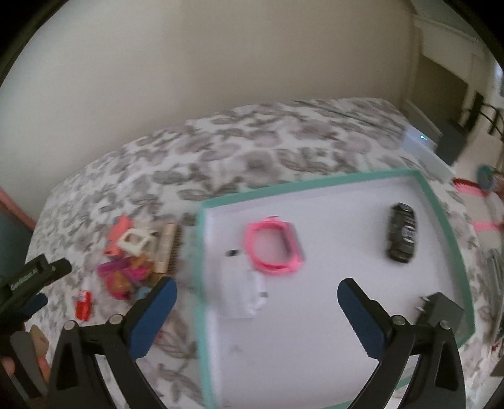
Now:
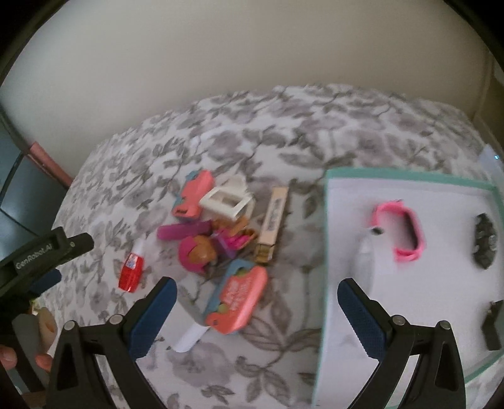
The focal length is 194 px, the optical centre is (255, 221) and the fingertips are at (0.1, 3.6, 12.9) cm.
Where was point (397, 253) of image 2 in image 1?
[267, 268]
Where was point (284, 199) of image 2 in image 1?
[172, 233]
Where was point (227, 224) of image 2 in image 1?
[134, 259]
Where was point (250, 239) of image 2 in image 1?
[151, 270]
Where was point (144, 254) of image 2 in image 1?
[91, 289]
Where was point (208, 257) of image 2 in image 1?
[124, 287]
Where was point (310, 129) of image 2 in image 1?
[205, 162]
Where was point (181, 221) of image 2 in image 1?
[111, 260]
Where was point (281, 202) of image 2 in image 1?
[167, 237]
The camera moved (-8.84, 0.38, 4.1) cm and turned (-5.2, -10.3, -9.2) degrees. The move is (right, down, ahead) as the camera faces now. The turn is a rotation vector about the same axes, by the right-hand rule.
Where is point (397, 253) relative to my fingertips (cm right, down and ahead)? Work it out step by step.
Same point in image 1: (267, 268)
Lens distortion: too large to triangulate
Depth: about 13.9 cm
Right of the camera: about 12.8 cm
Down from the camera: about 2.8 cm
From the fingertips = (right, down, depth) - fingertips = (12.8, 2.8, 13.9) - (0.1, 3.6, 12.9) = (12.7, -0.8, 1.0) cm
Between the fingers? no
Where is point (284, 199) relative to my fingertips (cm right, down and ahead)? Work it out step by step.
Same point in image 1: (172, 233)
Lens distortion: too large to triangulate
Depth: about 19.2 cm
Right of the camera = (x - centre x) * depth / focal length = (284 - 255) * 19.2 / 194 = 2.9 cm
Down from the camera = (y - centre y) * depth / focal length = (199 - 221) * 19.2 / 194 = -2.2 cm
From the fingertips = (right, down, depth) - fingertips = (2.9, -2.2, 19.2) - (0.1, 3.6, 12.9) = (2.8, -5.8, 6.3) cm
Between the fingers? no
